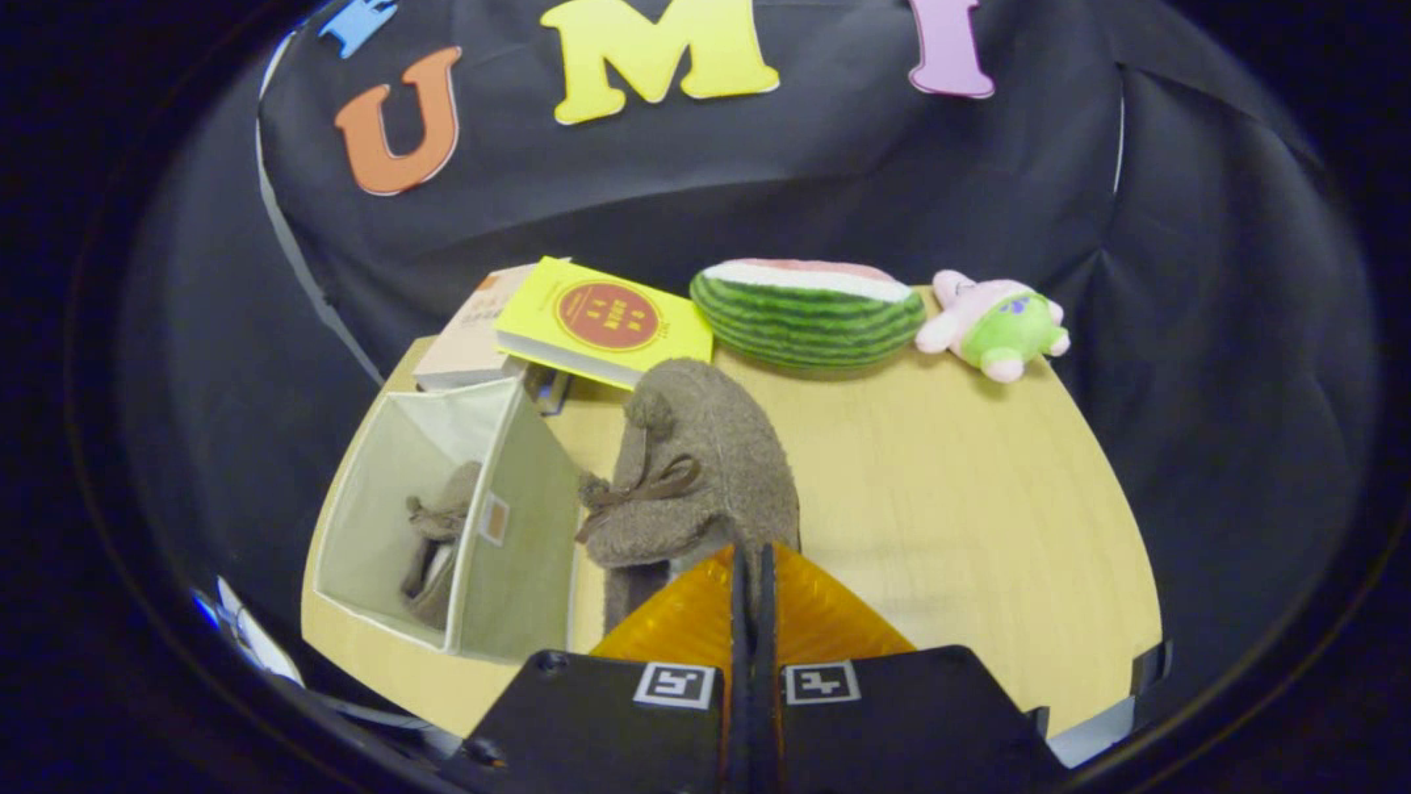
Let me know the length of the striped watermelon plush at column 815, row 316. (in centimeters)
27 cm
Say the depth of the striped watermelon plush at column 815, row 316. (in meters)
0.45 m
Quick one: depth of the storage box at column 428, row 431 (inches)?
15 in
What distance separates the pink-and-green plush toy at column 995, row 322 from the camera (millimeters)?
426 mm
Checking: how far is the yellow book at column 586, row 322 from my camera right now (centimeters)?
48 cm
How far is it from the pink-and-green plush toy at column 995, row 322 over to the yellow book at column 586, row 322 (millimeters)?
482 mm
